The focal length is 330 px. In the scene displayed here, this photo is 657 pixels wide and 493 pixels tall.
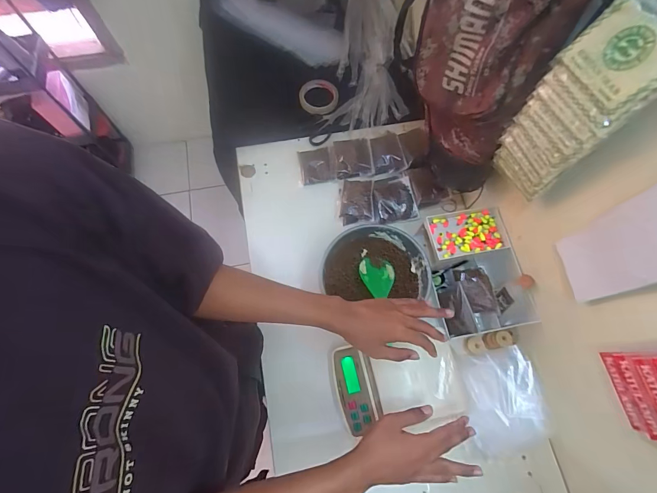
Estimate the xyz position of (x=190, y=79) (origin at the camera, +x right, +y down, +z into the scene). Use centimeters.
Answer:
(-49.7, -60.1, 120.4)

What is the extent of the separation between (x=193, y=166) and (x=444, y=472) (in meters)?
1.466

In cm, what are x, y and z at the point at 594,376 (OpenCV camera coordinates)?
(39.1, 19.1, 49.3)

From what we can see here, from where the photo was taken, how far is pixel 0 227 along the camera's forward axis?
18.8 cm

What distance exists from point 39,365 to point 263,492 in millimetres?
294

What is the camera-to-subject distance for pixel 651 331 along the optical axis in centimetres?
40.4

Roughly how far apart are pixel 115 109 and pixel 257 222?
100.4 cm

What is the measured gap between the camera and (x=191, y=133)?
4.727 feet

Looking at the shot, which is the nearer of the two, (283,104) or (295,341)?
(295,341)

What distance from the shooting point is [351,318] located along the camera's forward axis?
0.466 m

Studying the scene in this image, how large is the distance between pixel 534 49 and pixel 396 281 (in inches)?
16.50

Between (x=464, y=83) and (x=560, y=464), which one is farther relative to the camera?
(x=560, y=464)

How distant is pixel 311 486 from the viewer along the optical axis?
1.281 feet

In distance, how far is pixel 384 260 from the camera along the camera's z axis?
668 millimetres

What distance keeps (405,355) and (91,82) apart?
4.740 ft

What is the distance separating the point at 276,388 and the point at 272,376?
0.023m

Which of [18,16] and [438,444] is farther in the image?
[18,16]

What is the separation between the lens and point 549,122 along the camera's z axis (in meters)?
0.414

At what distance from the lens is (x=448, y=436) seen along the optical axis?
0.437 meters

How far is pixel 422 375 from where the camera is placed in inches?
23.56

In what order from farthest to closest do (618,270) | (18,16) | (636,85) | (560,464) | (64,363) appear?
(18,16) → (560,464) → (618,270) → (636,85) → (64,363)

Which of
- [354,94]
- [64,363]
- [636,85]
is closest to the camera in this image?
[64,363]

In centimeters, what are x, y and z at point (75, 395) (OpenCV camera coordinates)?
(-15.9, 9.4, 21.1)
